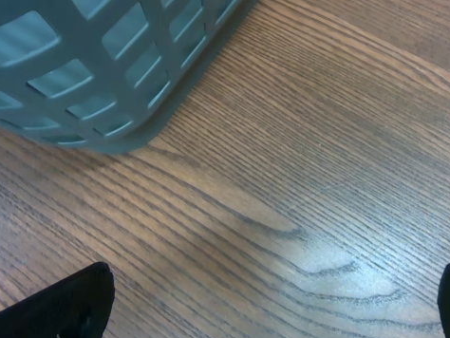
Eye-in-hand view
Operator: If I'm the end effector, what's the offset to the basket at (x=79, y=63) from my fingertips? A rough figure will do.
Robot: left: 3 inches, up: 2 inches, forward: 2 inches
